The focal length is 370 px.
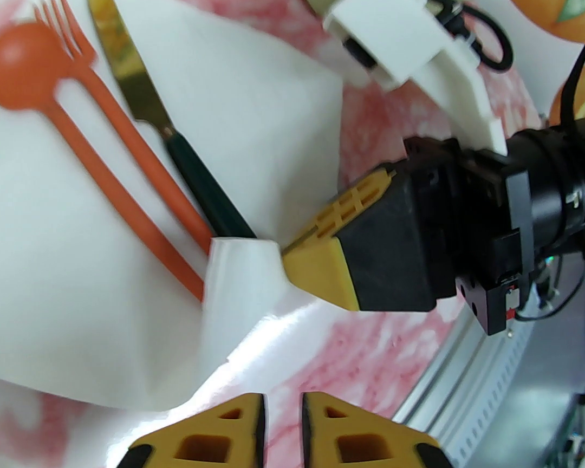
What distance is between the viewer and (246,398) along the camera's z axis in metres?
0.084

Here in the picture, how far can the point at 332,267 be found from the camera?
0.481ft

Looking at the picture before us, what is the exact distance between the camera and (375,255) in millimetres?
142

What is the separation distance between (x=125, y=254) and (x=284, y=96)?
11.9 centimetres

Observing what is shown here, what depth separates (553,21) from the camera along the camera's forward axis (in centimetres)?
39.1

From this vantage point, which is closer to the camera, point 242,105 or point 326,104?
point 242,105

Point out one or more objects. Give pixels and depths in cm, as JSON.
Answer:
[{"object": "black-handled knife", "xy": [204, 184], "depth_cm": 15.4}, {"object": "paper napkin", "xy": [43, 249], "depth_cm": 12.0}, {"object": "red-orange spoon", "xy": [20, 73], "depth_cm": 10.3}, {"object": "orange fork", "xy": [108, 103], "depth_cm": 13.6}]

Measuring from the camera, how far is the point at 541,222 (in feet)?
0.421

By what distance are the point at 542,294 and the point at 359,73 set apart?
344 millimetres

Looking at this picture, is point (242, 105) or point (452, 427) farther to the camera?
point (452, 427)

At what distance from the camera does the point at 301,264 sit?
0.159 metres

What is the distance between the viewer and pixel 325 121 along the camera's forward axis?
206 millimetres

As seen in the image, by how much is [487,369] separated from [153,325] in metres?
0.279

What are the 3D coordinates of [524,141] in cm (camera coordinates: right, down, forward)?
(10.5, -4.1, 13.6)

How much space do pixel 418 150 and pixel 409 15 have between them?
2.67 inches

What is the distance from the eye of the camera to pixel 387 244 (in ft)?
0.460

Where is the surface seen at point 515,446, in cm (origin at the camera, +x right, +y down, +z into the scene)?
(26.6, 25.2, 30.7)

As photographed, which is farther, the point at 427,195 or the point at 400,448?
the point at 427,195
